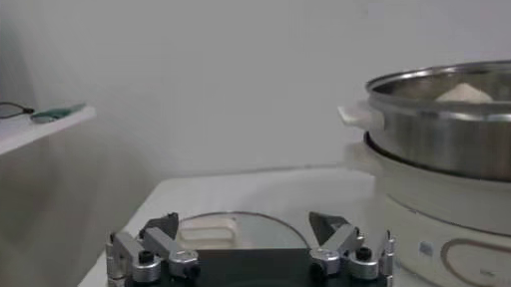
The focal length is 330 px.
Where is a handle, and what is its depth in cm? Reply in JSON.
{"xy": [358, 116], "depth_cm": 38.8}
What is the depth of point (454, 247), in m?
0.326
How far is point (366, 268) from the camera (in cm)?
15.1
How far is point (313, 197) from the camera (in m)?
0.620
